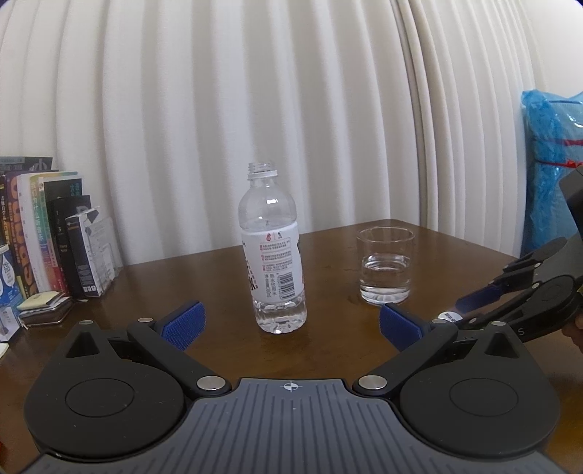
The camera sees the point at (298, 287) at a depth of 0.276 metres.
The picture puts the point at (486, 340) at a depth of 0.071 metres.
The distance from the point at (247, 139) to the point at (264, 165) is 0.410 metres.
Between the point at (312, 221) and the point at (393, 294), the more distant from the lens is the point at (312, 221).
